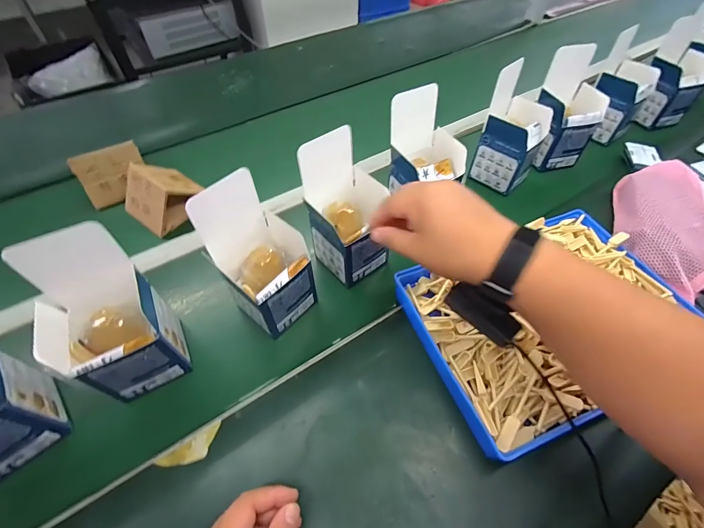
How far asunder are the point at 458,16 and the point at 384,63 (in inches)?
15.81

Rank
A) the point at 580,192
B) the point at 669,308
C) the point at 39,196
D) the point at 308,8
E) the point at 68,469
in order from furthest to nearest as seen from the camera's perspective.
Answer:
the point at 308,8 → the point at 39,196 → the point at 580,192 → the point at 68,469 → the point at 669,308

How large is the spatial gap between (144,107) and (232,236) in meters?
1.038

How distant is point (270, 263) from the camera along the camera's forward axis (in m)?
0.401

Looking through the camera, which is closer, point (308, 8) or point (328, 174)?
point (328, 174)

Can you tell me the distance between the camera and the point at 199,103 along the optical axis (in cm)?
126.7

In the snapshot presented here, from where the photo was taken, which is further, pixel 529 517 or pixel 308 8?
pixel 308 8

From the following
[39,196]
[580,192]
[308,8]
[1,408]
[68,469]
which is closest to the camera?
[1,408]

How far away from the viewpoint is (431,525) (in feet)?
1.048

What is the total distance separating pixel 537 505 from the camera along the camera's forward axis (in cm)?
32.5

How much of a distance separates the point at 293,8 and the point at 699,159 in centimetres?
195.7

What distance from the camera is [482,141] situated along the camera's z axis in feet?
1.864

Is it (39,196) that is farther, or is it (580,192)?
(39,196)

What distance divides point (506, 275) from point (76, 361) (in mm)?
409

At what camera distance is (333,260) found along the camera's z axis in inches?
18.39

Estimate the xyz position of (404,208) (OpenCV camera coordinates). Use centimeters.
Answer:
(4.8, -5.0, 30.6)

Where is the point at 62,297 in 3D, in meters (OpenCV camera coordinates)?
(-0.302, 0.035, 0.351)

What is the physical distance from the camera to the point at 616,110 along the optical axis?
644 mm

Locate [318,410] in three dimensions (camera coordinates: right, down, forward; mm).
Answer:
(-38, 162, 373)

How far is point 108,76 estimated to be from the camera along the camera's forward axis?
2.006 meters

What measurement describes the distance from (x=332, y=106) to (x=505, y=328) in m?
0.734

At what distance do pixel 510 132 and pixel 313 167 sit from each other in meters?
0.324

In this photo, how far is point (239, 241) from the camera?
40.9cm
